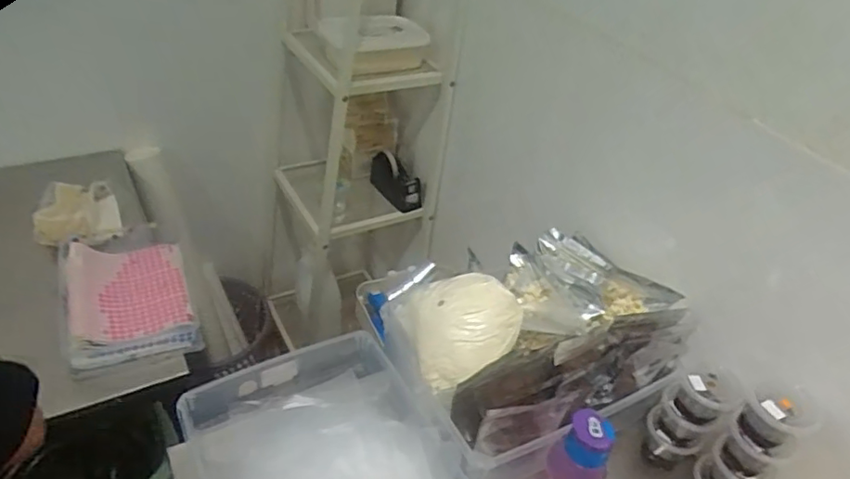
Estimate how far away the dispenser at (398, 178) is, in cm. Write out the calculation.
Endpoints: (372, 157), (421, 207)
True size ~ 15.9 cm
Apparent size = sqrt((421 - 372)**2 + (207 - 157)**2) = 70 px
Focal length ~ 580 px
Depth = focal length * true size / apparent size = 580 * 15.9 / 70 = 131.7 cm
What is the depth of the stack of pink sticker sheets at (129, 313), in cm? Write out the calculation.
Endpoints: (63, 319), (198, 319)
True size ~ 21.3 cm
Apparent size = 198 - 63 = 135 px
Depth = focal length * true size / apparent size = 580 * 21.3 / 135 = 91.5 cm
